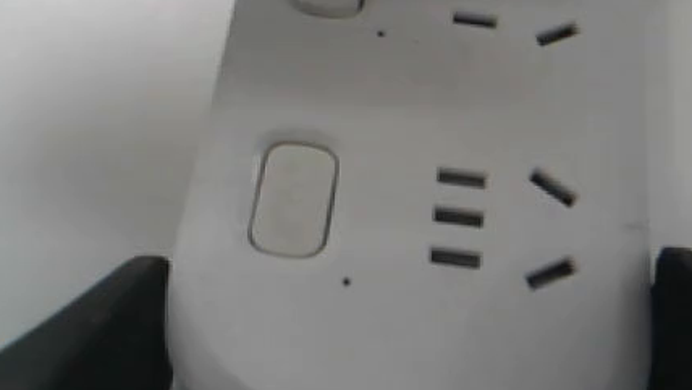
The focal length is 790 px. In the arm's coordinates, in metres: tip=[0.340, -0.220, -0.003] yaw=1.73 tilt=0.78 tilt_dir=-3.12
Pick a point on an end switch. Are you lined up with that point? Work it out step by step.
End switch: pixel (293, 199)
Where the gripper would land, going straight down: (413, 342)
Offset right in the picture: about -0.019 m
Offset up in the picture: about 0.018 m
Picture right, in the arm's axes = (cos(yaw), sin(yaw)) = (cos(1.73), sin(1.73)) = (-0.159, 0.987)
Picture up, in the arm's axes = (-sin(yaw), cos(yaw)) = (-0.987, -0.159)
Move = offset right * picture right + offset up * picture up = -0.019 * (-0.159, 0.987) + 0.018 * (-0.987, -0.159) = (-0.015, -0.022) m
New position = tip + move = (0.340, -0.220) + (-0.015, -0.022) = (0.325, -0.242) m
Length of the move = sqrt((-0.015)^2 + (-0.022)^2) = 0.027 m
Lined up (within 0.02 m)? 0.027 >= 0.02, so no
